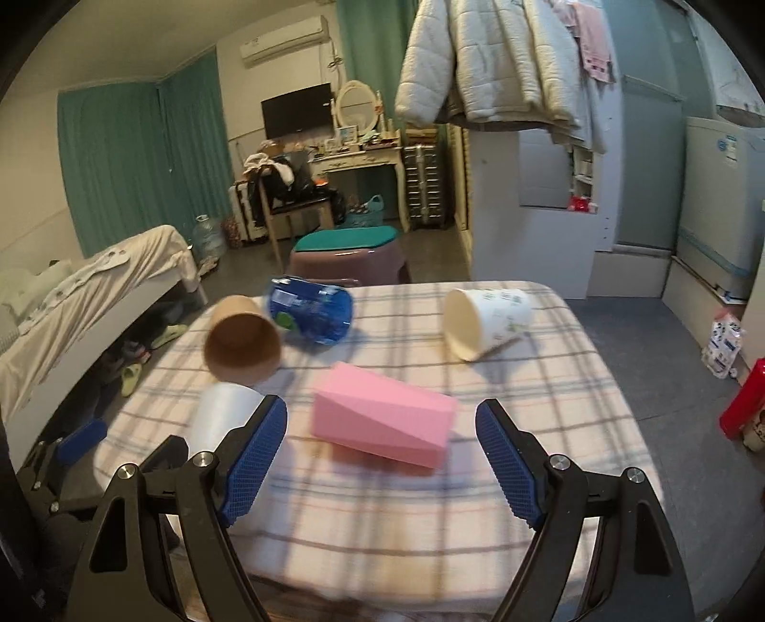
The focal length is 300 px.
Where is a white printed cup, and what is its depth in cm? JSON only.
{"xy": [483, 323], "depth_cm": 25.3}
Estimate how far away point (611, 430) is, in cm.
18.5
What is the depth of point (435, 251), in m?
1.919
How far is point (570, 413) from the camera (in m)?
0.213
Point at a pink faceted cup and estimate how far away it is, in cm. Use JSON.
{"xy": [383, 421], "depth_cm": 18.5}
